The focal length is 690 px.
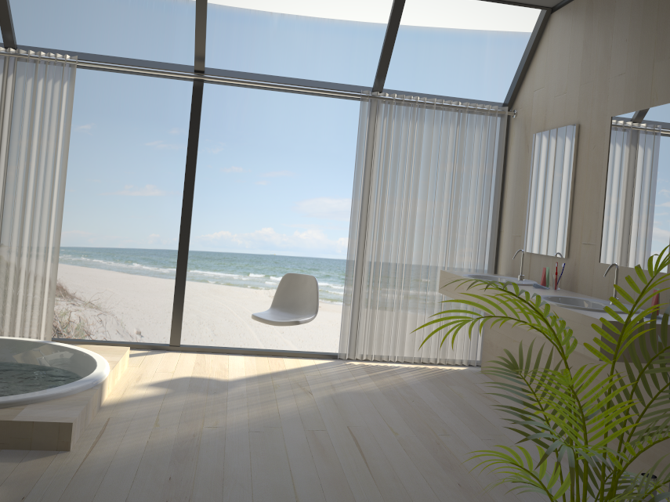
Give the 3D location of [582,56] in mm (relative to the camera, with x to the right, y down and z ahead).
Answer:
(1609, -1261, 4396)

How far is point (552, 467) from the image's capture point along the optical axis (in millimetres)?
3404

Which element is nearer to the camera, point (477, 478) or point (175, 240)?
point (477, 478)

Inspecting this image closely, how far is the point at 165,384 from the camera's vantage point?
4351mm

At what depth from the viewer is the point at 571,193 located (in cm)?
441

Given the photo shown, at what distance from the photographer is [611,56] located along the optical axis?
404cm

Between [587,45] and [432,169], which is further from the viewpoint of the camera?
[432,169]

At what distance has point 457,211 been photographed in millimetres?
5427

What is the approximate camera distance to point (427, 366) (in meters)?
5.53

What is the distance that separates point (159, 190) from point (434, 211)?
35.1 feet

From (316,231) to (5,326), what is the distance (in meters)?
10.8

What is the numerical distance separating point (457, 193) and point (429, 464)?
103 inches

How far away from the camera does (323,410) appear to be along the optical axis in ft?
13.3

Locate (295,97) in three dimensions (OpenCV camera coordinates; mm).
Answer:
(-881, -3453, 15446)

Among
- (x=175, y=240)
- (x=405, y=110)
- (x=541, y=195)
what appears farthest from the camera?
(x=175, y=240)

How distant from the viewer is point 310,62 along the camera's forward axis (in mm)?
15430

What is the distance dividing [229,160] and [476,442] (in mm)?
12447

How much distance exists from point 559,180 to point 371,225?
4.83 feet

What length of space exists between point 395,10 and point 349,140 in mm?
10695

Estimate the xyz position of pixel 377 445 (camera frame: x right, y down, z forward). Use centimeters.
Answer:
(21, 97, 352)

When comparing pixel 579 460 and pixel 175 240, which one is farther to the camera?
pixel 175 240

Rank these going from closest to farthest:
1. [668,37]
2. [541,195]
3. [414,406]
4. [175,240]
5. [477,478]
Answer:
[477,478] → [668,37] → [414,406] → [541,195] → [175,240]

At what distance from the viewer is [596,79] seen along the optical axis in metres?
4.20
